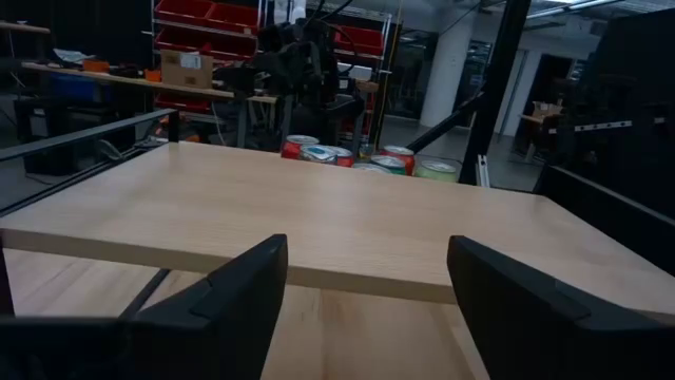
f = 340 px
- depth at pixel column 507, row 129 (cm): 419.0
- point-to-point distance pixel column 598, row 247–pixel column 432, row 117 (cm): 433.8
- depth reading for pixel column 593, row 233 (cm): 29.9
